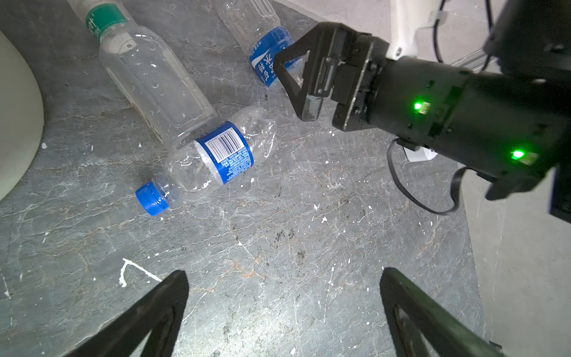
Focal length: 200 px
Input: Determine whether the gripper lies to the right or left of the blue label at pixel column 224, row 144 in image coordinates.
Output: right
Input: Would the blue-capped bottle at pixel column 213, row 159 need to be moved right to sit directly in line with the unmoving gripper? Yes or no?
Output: yes
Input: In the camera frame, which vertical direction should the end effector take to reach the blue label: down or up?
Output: up
